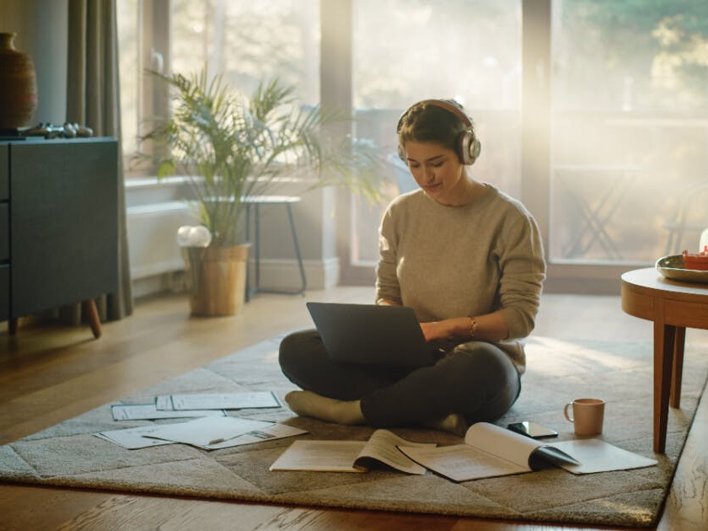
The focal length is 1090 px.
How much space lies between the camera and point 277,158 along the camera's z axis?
5977 millimetres

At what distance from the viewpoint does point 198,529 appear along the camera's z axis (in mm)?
2078

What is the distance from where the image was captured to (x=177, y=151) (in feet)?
19.3

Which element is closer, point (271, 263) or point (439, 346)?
point (439, 346)

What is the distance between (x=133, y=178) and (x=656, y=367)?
11.9 feet

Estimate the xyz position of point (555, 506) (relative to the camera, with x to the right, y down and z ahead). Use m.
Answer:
(0.40, 0.48, 2.18)

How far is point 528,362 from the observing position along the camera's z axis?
3.77 metres

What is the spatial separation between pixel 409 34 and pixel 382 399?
345 cm

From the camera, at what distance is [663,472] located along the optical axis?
242 centimetres

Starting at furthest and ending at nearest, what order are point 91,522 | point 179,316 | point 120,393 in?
point 179,316, point 120,393, point 91,522

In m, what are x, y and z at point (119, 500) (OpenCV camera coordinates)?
(-0.49, 0.49, 2.26)

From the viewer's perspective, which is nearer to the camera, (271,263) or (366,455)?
(366,455)

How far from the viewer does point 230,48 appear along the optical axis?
592 centimetres

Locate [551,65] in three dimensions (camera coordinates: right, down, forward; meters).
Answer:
(1.00, -1.01, 5.54)

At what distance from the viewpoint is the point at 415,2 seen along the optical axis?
577 cm

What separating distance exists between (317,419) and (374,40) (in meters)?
3.33

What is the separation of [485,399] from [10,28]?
2687mm

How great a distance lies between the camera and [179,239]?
4.83m

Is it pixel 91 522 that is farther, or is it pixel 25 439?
pixel 25 439

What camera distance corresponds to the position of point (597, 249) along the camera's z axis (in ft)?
18.7

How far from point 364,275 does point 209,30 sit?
1.57 m

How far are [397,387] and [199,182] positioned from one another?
3359 mm

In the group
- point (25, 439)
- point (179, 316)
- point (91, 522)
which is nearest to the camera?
point (91, 522)
